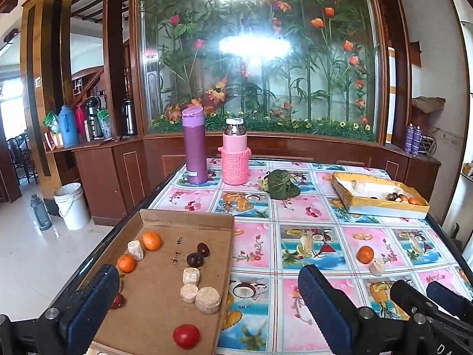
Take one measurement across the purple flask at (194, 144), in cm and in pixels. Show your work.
Physical size ~ 22.7 cm
Edges: (192, 106), (197, 184)
Size in pixels = sqrt((197 - 192)**2 + (184 - 106)**2) = 78 px
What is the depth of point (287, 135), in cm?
132.8
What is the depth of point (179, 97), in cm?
142.4
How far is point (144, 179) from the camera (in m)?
1.671
